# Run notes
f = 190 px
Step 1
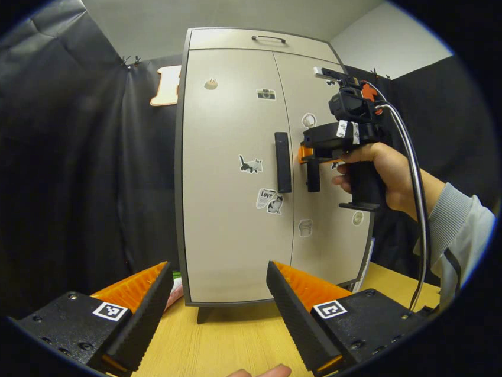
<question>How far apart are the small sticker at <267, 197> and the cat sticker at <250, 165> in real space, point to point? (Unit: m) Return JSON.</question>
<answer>{"result_m": 0.084}</answer>
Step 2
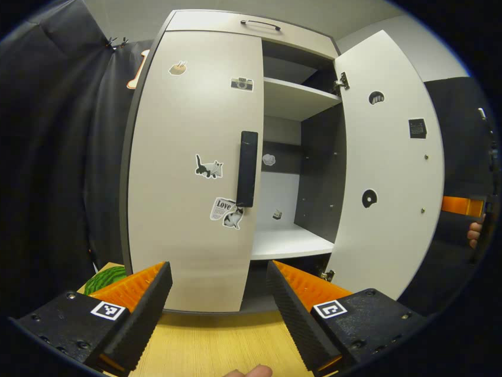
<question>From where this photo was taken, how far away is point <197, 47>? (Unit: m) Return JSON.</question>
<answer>{"result_m": 0.297}</answer>
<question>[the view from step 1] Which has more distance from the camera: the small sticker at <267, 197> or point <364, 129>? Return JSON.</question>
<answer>{"result": "small sticker at <267, 197>"}</answer>
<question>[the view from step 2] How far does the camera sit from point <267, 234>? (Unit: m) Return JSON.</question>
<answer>{"result_m": 0.576}</answer>
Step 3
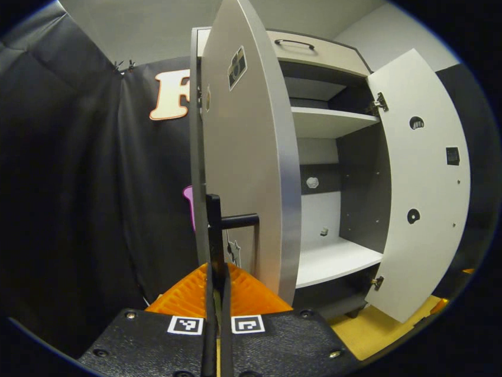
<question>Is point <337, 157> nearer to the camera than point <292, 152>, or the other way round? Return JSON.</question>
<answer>{"result": "point <292, 152>"}</answer>
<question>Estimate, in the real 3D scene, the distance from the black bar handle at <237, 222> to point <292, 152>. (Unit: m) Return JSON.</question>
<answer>{"result_m": 0.072}</answer>
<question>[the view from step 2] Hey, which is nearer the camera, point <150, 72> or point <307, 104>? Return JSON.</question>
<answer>{"result": "point <150, 72>"}</answer>
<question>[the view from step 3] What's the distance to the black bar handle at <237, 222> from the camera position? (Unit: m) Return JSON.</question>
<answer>{"result_m": 0.146}</answer>
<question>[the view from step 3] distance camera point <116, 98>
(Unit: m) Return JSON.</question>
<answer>{"result_m": 0.610}</answer>
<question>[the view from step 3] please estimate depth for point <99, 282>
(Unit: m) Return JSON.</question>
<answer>{"result_m": 0.429}</answer>
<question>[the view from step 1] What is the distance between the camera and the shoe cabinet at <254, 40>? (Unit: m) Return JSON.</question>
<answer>{"result_m": 0.417}</answer>
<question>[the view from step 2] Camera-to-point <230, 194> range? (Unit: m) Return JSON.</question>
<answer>{"result_m": 0.348}</answer>
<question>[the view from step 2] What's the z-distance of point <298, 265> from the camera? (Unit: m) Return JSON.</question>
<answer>{"result_m": 0.626}</answer>
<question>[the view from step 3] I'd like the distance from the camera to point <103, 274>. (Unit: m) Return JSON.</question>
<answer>{"result_m": 0.466}</answer>
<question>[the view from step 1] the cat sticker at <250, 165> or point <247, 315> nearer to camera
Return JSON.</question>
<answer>{"result": "cat sticker at <250, 165>"}</answer>
